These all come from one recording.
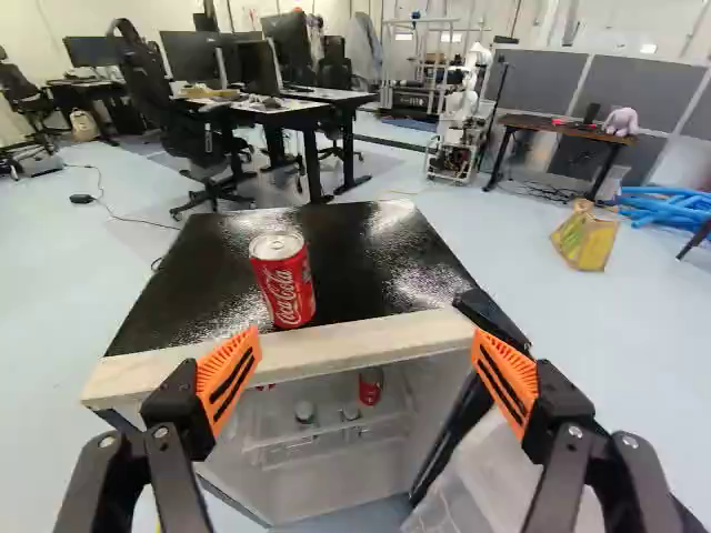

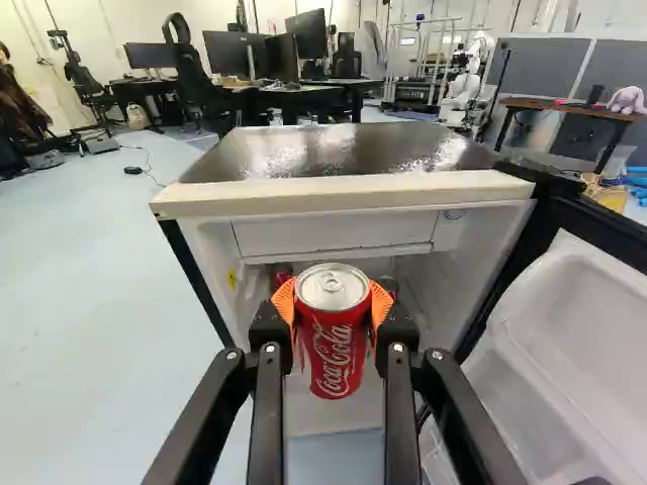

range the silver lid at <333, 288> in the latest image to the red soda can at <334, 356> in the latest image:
0.2 feet
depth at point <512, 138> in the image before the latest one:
9.5 feet
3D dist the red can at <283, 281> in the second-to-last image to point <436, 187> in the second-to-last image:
9.4 feet
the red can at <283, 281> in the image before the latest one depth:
0.9 feet
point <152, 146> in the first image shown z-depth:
11.9 feet
